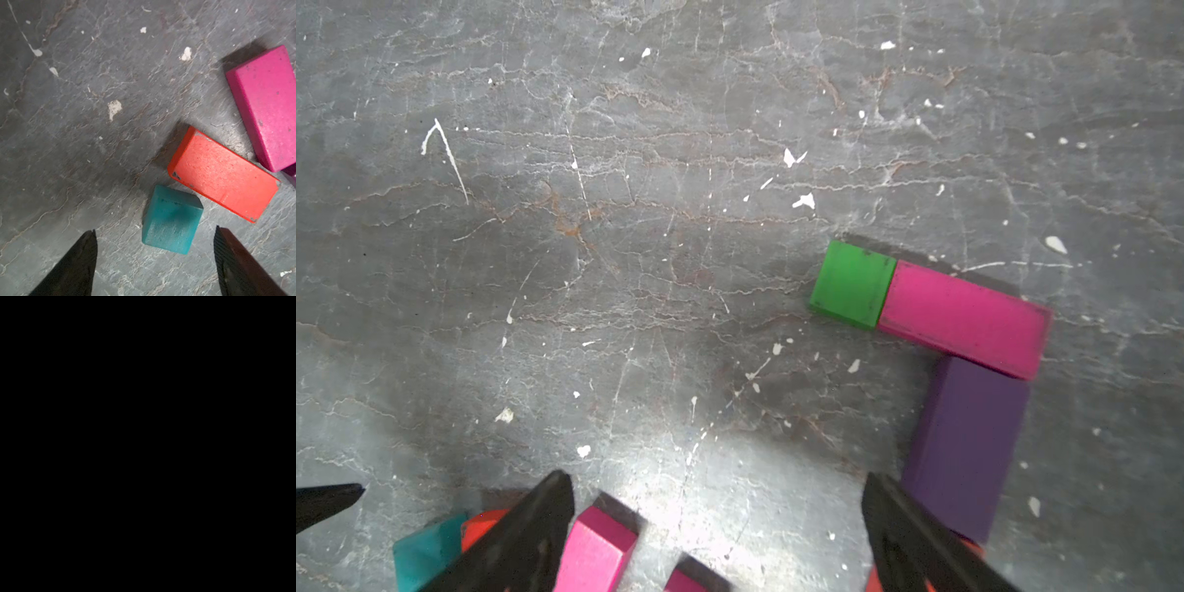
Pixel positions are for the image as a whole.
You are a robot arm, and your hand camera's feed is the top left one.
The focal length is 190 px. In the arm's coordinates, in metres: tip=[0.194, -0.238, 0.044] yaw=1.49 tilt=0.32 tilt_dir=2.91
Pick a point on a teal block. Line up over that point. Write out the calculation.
Teal block: pixel (171, 219)
Where the gripper would land: (154, 220)
Gap right in the picture ≈ 0.010 m
Gap up in the picture ≈ 0.000 m
Picture right, in the arm's axes = (cos(yaw), sin(yaw)) = (cos(1.49), sin(1.49)) = (0.081, 0.997)
Picture up, in the arm's axes = (-sin(yaw), cos(yaw)) = (-0.997, 0.081)
Move = gap right · picture right + gap up · picture up = 0.010 · (0.081, 0.997) + 0.000 · (-0.997, 0.081) = (0.001, 0.010) m
Target = tip + move = (0.194, -0.238) + (0.001, 0.010) = (0.195, -0.228) m
Distance to move = √(0.001² + 0.010²) = 0.010 m
Lined up already (within 0.02 m)? 0.010 < 0.02, so yes
